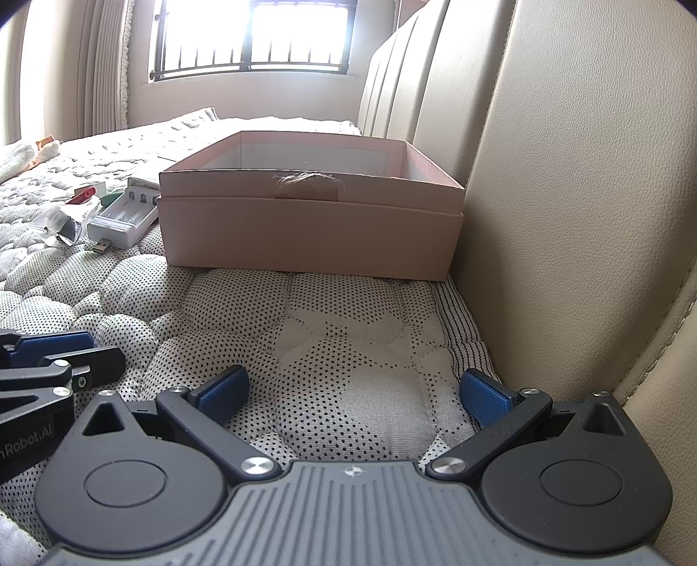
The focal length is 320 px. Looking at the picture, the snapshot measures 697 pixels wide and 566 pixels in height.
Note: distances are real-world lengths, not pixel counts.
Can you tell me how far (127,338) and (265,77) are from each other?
2.113 metres

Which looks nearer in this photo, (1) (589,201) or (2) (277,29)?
(1) (589,201)

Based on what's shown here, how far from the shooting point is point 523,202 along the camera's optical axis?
0.148 m

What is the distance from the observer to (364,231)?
19.7 cm

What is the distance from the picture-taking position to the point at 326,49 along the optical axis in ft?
5.376

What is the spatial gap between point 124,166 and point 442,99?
543mm

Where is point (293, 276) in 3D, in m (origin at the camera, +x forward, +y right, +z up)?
(0.212, -0.039, 0.012)

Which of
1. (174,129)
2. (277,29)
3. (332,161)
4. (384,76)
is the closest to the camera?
(332,161)

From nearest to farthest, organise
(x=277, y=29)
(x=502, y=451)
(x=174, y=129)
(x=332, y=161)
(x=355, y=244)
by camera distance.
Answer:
(x=502, y=451), (x=355, y=244), (x=332, y=161), (x=174, y=129), (x=277, y=29)

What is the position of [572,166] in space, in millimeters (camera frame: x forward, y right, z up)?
(109, 95, 55)

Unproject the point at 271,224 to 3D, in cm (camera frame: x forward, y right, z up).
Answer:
(19.1, -5.0, 4.3)

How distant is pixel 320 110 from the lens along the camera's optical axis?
5.981 ft

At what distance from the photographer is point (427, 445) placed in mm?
122

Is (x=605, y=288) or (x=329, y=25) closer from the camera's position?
(x=605, y=288)

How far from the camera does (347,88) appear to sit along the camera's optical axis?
1.758 metres

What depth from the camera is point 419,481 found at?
0.171 ft

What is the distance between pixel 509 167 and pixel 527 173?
0.80 inches

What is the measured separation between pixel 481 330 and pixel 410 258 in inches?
2.58

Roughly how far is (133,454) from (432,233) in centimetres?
19.2

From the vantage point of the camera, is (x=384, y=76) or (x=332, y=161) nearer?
(x=332, y=161)

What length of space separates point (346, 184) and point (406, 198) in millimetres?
36

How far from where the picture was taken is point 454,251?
209 millimetres

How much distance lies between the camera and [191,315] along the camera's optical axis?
172mm
